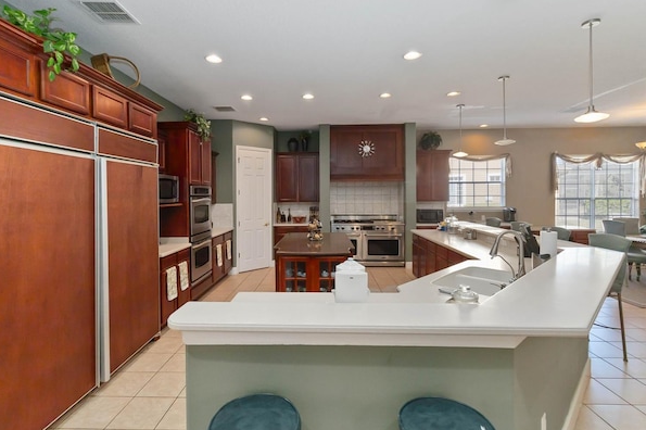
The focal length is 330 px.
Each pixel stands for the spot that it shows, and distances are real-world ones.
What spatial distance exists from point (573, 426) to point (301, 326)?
198 centimetres

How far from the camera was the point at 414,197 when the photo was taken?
6.24 meters

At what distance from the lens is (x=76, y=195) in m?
2.02

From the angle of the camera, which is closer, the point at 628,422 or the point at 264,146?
the point at 628,422

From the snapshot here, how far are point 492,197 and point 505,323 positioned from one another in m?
6.90

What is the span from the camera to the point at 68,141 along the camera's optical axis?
6.41 ft

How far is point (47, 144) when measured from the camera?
1.80m

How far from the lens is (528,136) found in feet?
23.0

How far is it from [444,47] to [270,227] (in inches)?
176

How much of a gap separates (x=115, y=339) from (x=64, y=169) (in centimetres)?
129

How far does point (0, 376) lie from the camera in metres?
1.56

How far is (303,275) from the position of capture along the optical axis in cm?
359

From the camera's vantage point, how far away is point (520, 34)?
2.75 meters

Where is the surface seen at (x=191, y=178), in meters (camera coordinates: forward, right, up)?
(4.14, -1.69, 0.47)

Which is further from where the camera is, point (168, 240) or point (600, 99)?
point (600, 99)

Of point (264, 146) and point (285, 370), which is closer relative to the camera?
point (285, 370)

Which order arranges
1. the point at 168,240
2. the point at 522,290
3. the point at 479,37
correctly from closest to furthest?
the point at 522,290 < the point at 479,37 < the point at 168,240

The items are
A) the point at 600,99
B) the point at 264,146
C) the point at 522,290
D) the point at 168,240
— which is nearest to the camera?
the point at 522,290

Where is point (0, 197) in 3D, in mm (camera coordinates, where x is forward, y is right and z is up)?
(1554, -1567, 87)

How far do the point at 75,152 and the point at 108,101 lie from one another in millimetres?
536

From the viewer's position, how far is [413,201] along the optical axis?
20.5ft

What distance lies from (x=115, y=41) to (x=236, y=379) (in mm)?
3012

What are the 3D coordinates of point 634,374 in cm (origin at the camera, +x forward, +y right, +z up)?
(256, 239, -122)
